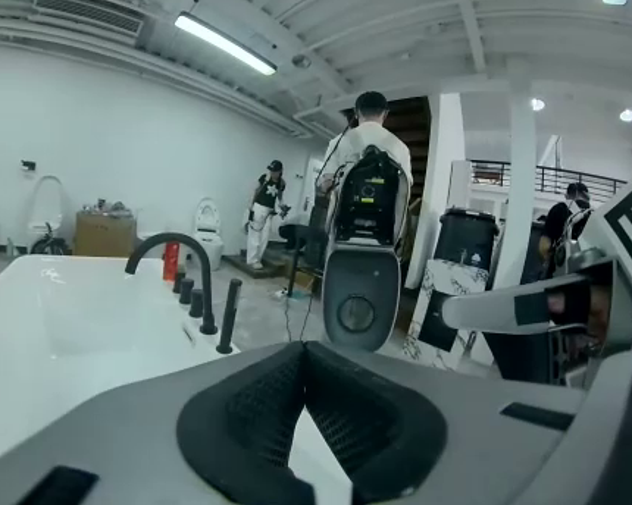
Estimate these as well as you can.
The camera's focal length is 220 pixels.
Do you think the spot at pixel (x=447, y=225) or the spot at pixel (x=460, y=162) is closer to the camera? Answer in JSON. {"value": "spot at pixel (x=447, y=225)"}
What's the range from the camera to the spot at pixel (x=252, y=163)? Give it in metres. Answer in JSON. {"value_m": 4.92}
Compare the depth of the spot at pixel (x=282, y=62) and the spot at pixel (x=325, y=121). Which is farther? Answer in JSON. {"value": "spot at pixel (x=325, y=121)"}
